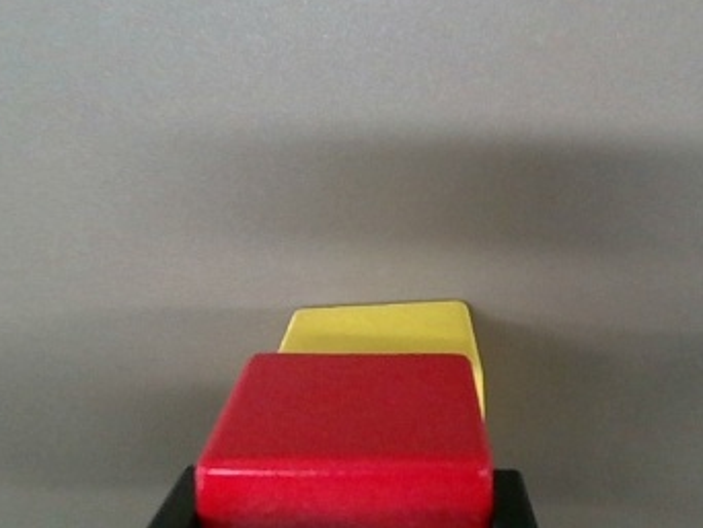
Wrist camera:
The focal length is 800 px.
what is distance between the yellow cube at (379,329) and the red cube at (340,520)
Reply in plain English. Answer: The direct distance between the yellow cube at (379,329) and the red cube at (340,520) works out to 8.3 cm.
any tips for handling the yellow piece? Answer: move gently, avoid bumping its neighbour
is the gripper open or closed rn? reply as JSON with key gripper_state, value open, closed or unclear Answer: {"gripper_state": "unclear"}
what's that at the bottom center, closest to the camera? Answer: a red block
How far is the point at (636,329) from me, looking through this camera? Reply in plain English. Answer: From where the picture was taken, the point at (636,329) is about 22.1 cm away.
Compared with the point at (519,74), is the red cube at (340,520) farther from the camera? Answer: no
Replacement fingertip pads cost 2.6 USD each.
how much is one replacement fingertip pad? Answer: One replacement fingertip pad costs 2.6 USD.
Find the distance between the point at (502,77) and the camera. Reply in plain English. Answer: The point at (502,77) sits 20.2 cm from the camera.
